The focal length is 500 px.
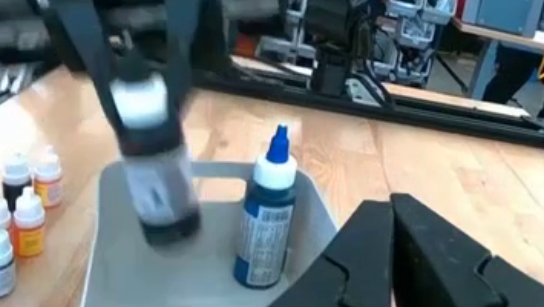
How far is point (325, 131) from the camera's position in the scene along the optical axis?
0.630 m

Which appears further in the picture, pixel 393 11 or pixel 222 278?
pixel 393 11

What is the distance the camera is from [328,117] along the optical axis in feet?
2.204

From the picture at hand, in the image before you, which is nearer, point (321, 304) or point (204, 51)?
point (321, 304)

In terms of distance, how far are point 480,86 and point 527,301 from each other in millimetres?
2731

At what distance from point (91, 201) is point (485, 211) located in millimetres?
381

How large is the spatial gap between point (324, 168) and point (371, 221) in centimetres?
45.8

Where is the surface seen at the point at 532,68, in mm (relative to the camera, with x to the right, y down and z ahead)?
(1319, -429, 2360)

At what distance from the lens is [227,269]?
14.07 inches

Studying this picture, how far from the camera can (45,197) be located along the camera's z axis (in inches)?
16.16

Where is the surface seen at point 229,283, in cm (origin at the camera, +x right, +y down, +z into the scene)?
(-2.8, 8.9, 35.6)

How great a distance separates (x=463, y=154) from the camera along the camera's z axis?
634mm

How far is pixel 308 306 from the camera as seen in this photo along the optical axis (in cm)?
6.1

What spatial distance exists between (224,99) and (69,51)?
1.217 ft

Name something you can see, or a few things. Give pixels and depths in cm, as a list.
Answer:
- blue bottle (265, 212): 32.0 cm

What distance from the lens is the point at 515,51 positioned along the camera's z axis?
7.697 ft

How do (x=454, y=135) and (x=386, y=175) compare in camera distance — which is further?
(x=454, y=135)

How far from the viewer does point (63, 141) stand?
1.680ft
